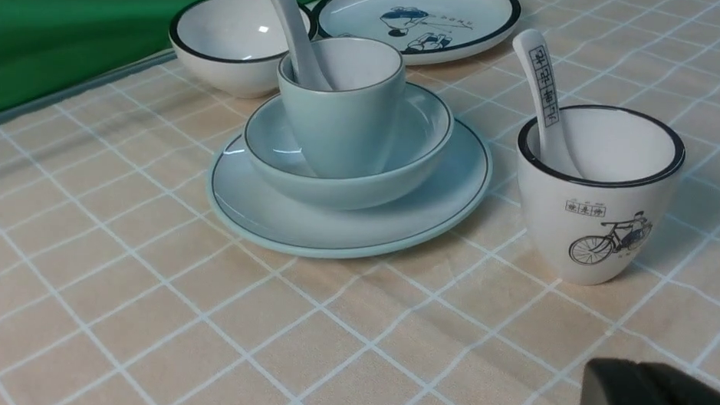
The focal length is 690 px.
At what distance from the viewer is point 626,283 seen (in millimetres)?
364

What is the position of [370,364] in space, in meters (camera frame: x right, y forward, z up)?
(0.005, 0.330, -0.078)

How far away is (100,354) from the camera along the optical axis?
34.8 cm

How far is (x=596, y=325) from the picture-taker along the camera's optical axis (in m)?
0.341

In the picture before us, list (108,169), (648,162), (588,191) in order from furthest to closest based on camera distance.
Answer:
1. (108,169)
2. (648,162)
3. (588,191)

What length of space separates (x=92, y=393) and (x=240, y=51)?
12.92 inches

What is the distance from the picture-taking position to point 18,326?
1.210 ft

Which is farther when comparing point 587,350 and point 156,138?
point 156,138

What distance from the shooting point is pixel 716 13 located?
64.4 cm

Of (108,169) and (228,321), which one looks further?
(108,169)

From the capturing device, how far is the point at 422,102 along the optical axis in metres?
0.445

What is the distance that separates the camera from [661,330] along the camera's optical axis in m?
0.336

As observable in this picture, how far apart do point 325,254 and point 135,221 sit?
5.53 inches

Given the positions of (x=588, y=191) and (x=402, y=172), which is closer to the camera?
(x=588, y=191)

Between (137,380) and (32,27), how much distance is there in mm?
363

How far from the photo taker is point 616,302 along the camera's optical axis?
0.353 metres

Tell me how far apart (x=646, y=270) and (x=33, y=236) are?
361mm

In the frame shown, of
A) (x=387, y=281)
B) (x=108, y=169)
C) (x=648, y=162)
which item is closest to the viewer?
(x=648, y=162)

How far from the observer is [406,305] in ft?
1.183

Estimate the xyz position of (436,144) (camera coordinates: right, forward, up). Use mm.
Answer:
(46, 414, 35)

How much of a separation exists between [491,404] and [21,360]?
9.14 inches

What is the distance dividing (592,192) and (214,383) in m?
0.196

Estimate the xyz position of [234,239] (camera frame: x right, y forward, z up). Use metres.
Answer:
(-0.075, 0.416, -0.022)
